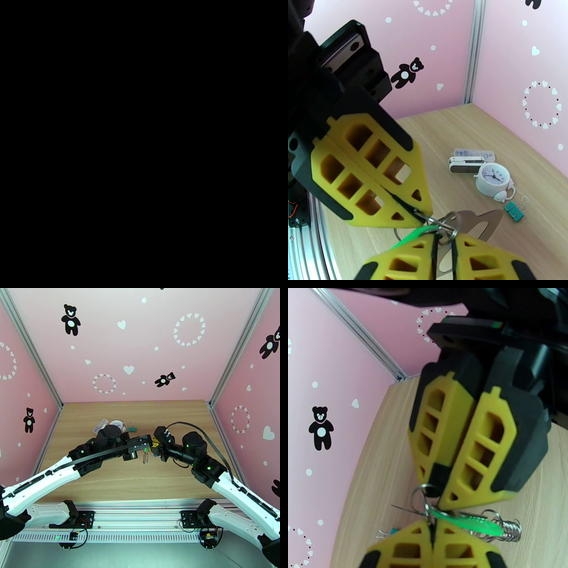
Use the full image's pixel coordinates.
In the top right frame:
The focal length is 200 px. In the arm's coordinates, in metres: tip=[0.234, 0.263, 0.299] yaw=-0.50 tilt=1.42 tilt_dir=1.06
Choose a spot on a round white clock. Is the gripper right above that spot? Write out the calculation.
Round white clock: at (490, 179)
Spot straight below the gripper: (447, 241)
Gap right in the image ≈ 0.148 m
Gap up in the image ≈ 0.299 m
Image right, in the arm's axes = (cos(yaw), sin(yaw)) = (cos(-0.50), sin(-0.50)) = (0.878, -0.479)
Image up, in the arm's axes = (-sin(yaw), cos(yaw)) = (0.479, 0.878)
Move = gap right · image right + gap up · image up = 0.148 · (0.878, -0.479) + 0.299 · (0.479, 0.878) = (0.273, 0.192) m
Target = tip + move = (0.234, 0.263) + (0.273, 0.192) = (0.507, 0.455) m
Distance to move = √(0.273² + 0.192²) = 0.334 m
Lined up (within 0.02 m)? 0.334 ≥ 0.02, so no
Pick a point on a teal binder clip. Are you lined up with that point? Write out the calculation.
Teal binder clip: at (514, 210)
Spot straight below the gripper: (447, 241)
Gap right in the image ≈ 0.197 m
Gap up in the image ≈ 0.207 m
Image right, in the arm's axes = (cos(yaw), sin(yaw)) = (cos(-0.50), sin(-0.50)) = (0.878, -0.479)
Image up, in the arm's axes = (-sin(yaw), cos(yaw)) = (0.479, 0.878)
Move = gap right · image right + gap up · image up = 0.197 · (0.878, -0.479) + 0.207 · (0.479, 0.878) = (0.272, 0.087) m
Target = tip + move = (0.234, 0.263) + (0.272, 0.087) = (0.506, 0.350) m
Distance to move = √(0.272² + 0.087²) = 0.286 m
Lined up (within 0.02 m)? 0.286 ≥ 0.02, so no
